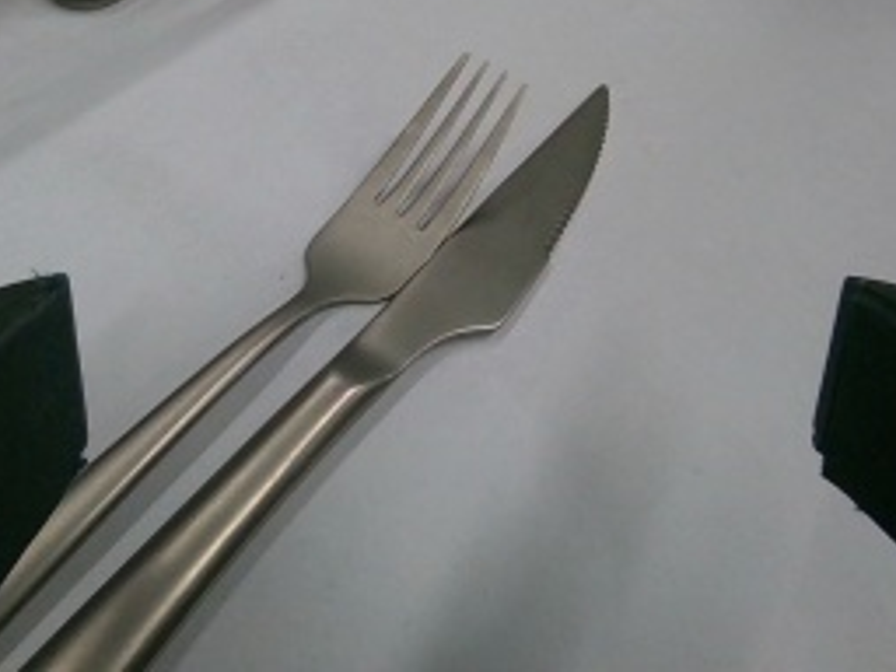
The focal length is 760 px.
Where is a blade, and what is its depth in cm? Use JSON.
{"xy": [460, 295], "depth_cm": 15.8}
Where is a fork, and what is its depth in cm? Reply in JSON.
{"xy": [393, 222], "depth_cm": 17.2}
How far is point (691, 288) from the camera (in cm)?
17.1
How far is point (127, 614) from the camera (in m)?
0.112
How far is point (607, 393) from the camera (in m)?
0.150
